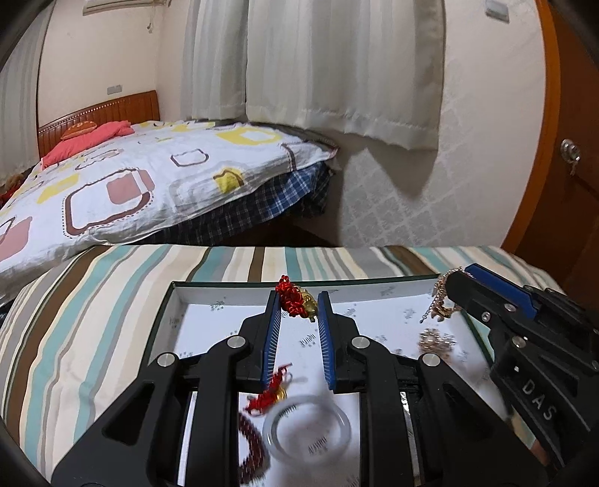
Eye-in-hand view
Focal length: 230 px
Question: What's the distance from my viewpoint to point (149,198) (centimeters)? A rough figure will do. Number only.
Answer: 46

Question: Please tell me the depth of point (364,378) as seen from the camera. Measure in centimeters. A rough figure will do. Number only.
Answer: 6

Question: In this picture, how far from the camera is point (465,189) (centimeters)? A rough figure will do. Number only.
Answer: 60

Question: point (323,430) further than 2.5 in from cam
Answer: Yes.

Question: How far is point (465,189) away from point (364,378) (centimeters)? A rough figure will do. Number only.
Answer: 77

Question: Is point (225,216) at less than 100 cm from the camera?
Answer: Yes.

